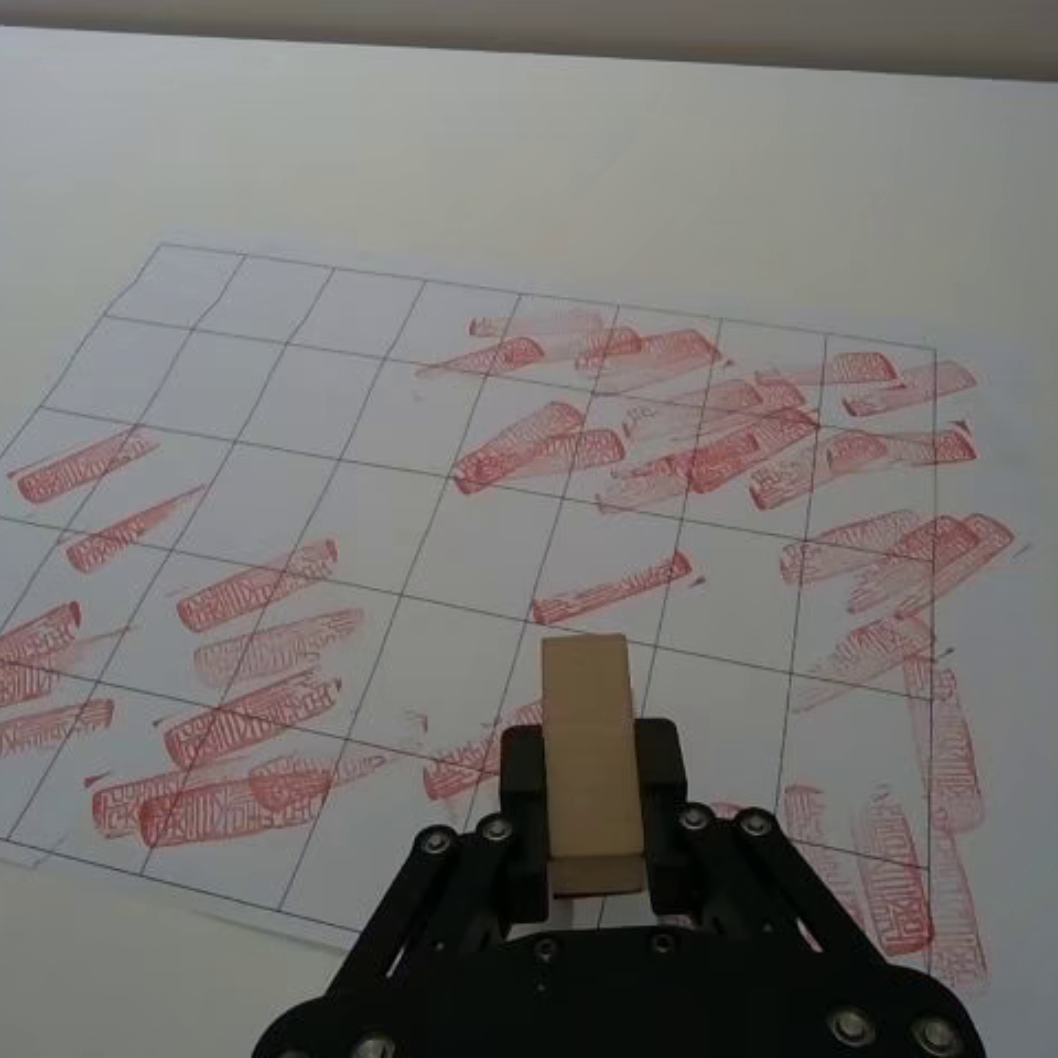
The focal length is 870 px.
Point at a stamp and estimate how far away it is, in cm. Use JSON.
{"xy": [560, 607], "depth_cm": 21.9}
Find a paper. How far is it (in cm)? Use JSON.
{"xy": [212, 644], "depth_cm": 21.7}
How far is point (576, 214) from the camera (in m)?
0.301
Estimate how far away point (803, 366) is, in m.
0.260
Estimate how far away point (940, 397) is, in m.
0.253
